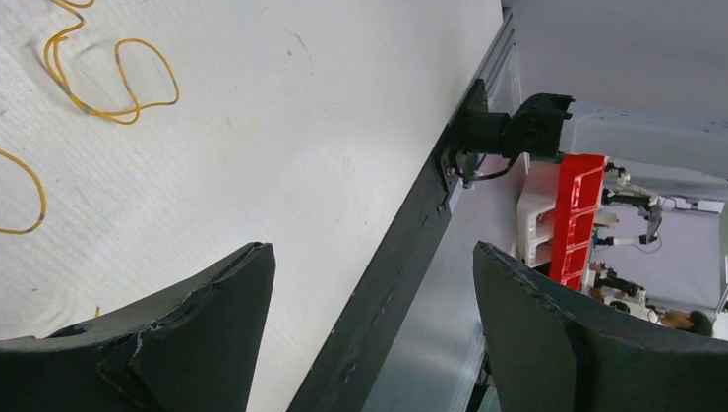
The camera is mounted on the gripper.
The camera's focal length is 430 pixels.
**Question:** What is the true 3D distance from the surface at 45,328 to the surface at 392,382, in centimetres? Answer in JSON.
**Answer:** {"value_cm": 43.4}

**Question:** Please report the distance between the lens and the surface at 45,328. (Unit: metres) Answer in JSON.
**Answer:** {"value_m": 0.216}

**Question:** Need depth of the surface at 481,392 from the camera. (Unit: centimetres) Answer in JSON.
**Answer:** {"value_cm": 99.9}

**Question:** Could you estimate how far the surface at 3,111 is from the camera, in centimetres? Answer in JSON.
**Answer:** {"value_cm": 19.0}

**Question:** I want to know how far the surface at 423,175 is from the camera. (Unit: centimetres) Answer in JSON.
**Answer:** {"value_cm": 55.7}

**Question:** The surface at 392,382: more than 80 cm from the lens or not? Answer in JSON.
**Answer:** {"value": false}

